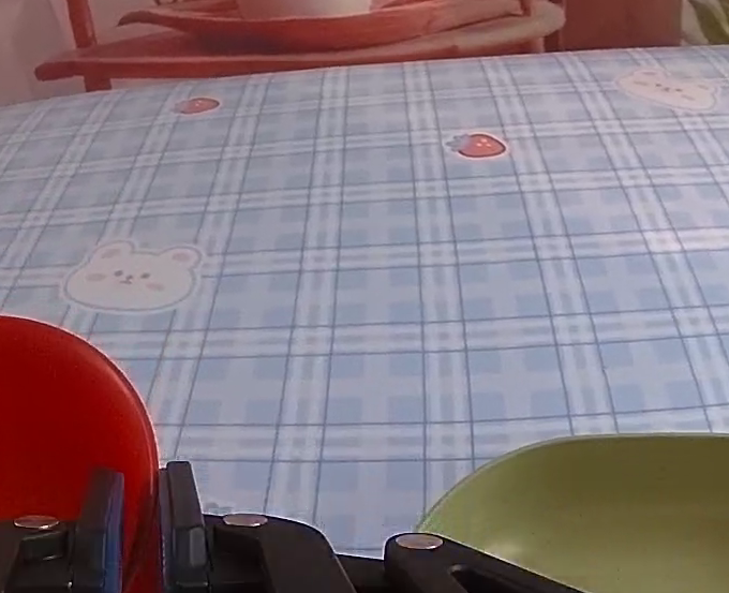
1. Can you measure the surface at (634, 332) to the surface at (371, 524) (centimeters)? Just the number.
13
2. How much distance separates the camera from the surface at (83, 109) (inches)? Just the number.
20
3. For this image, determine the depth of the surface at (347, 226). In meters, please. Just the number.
0.37
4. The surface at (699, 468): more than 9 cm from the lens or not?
yes
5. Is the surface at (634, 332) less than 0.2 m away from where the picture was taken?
no
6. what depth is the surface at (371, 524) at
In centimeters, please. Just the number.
25
